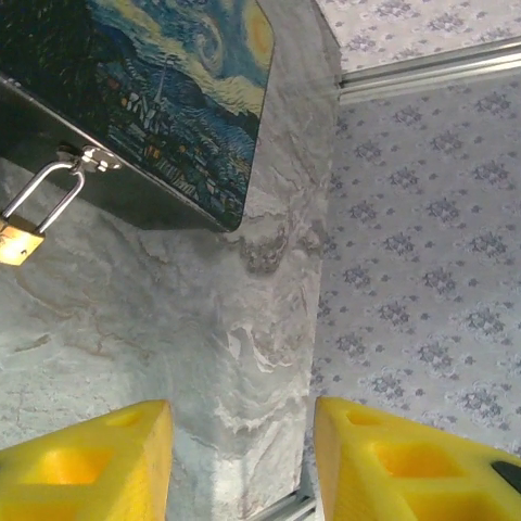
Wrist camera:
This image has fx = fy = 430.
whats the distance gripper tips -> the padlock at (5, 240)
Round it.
The padlock at (5, 240) is 19 centimeters away.
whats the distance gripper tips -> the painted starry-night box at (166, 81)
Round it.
The painted starry-night box at (166, 81) is 20 centimeters away.
